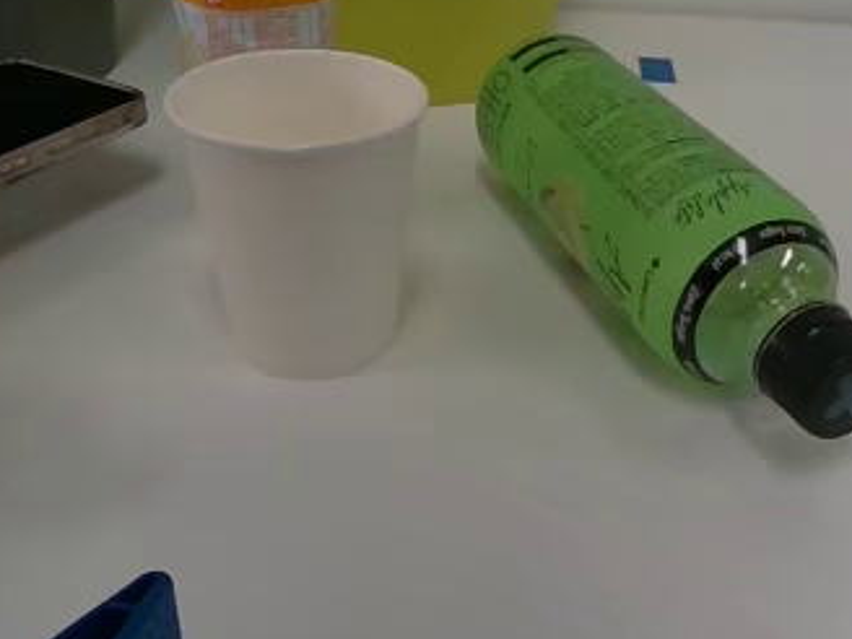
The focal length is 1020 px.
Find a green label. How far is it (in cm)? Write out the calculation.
Pixel: (629, 185)
Opposite edges: (567, 248), (700, 128)
Apparent span = √((700 − 567)² + (248 − 128)²) = 179 px
True span ≈ 6.0 cm
Distance = focal length × true span ÷ apparent span = 1020 × 6.0 ÷ 179 = 34.2 cm
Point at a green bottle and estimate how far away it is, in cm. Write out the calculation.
Pixel: (715, 268)
Opposite edges: (619, 304), (755, 168)
Apparent span = √((755 − 619)² + (304 − 168)²) = 192 px
True span ≈ 5.8 cm
Distance = focal length × true span ÷ apparent span = 1020 × 5.8 ÷ 192 = 30.8 cm
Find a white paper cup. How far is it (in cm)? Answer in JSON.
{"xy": [305, 193], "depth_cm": 26.6}
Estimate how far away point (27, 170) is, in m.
0.34
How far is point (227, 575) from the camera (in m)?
0.25
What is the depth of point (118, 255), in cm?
36.4
